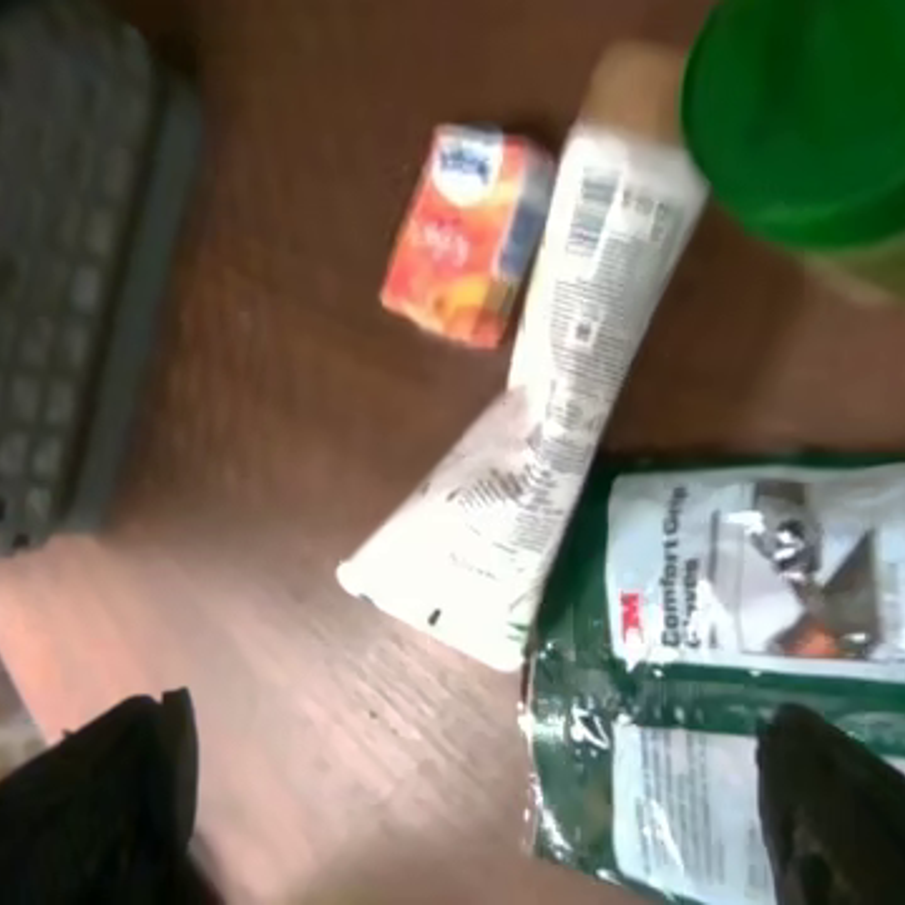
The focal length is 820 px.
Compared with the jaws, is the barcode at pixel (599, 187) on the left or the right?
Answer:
Right.
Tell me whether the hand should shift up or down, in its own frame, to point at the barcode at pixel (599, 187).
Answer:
Shift up.
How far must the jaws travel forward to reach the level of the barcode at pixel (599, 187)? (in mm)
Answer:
Around 183 millimetres to go.
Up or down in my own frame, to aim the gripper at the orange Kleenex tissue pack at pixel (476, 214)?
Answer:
Move up.
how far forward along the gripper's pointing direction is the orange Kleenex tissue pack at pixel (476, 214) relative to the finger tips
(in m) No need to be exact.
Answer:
Close to 0.25 metres.
